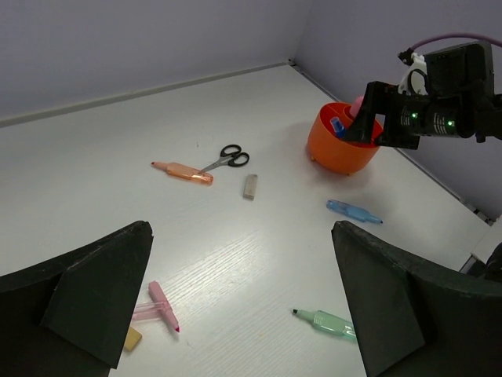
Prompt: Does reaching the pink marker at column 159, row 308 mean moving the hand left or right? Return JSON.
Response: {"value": "left"}

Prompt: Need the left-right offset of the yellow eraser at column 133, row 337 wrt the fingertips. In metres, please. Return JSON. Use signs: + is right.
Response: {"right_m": -0.14}

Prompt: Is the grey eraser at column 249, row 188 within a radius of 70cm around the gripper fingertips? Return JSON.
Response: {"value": true}

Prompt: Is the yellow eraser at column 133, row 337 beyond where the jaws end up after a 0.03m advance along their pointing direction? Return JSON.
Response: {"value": false}

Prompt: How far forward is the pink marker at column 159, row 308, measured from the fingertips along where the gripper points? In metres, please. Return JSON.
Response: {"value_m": 0.06}

